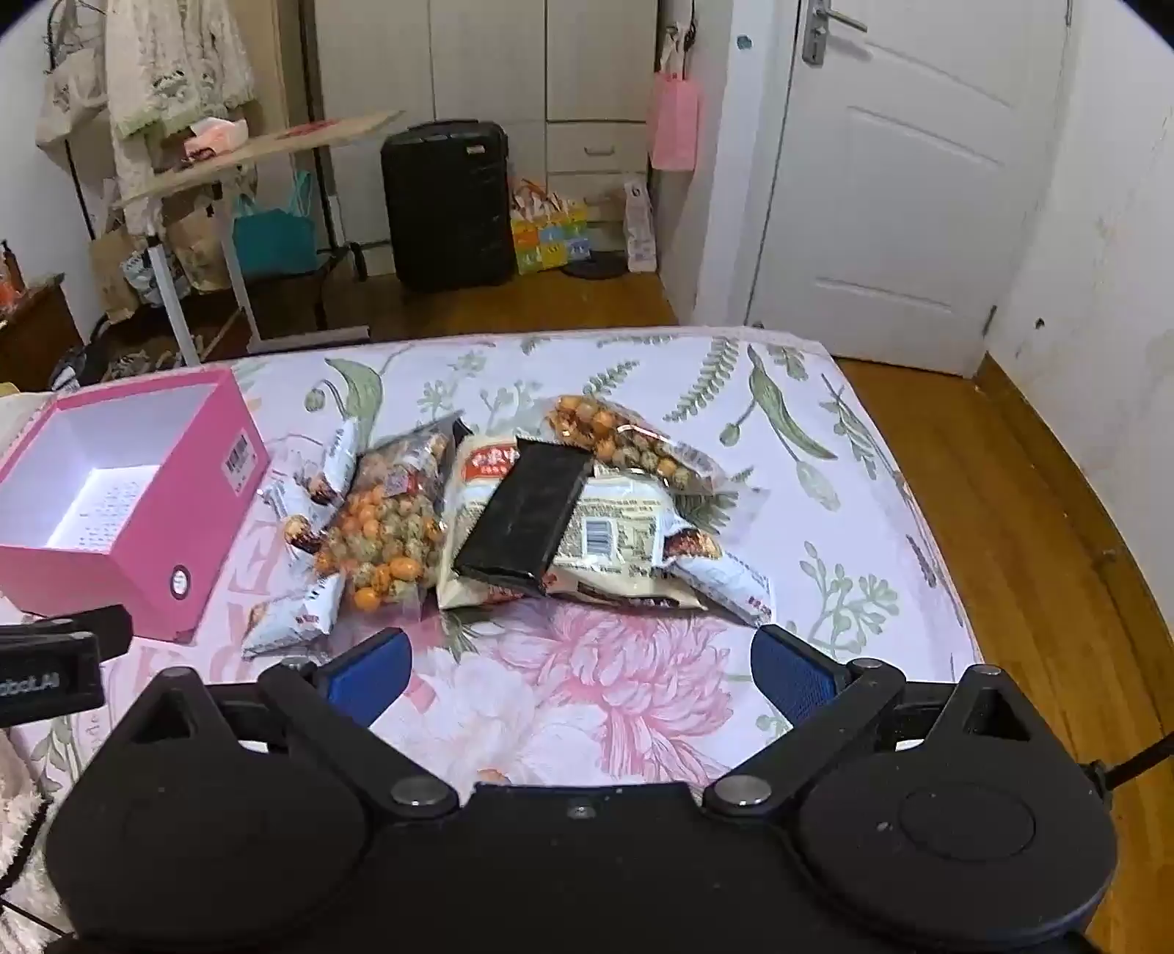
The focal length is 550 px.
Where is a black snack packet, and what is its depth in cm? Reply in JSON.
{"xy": [511, 548], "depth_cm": 32.0}
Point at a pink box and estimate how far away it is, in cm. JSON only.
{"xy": [128, 488], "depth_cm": 43.8}
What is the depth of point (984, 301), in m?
1.209
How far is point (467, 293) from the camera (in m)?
1.594
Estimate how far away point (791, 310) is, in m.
1.310
